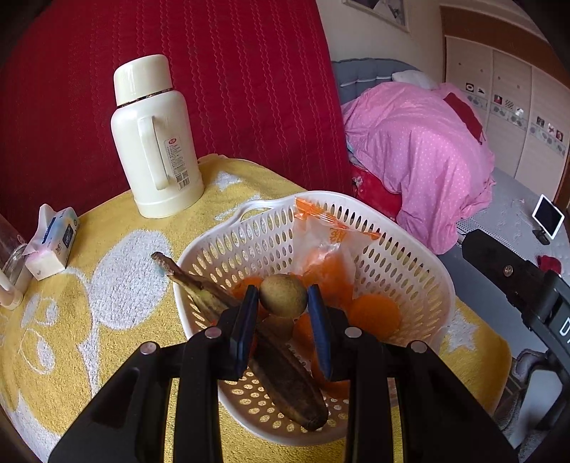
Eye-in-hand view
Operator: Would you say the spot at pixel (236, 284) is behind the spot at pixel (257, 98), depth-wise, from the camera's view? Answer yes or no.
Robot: no
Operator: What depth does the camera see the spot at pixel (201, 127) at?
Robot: about 28.0 inches
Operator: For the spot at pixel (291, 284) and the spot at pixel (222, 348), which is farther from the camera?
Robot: the spot at pixel (291, 284)
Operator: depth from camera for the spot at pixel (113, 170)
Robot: about 23.4 inches
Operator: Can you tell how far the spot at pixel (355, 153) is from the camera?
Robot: about 44.2 inches
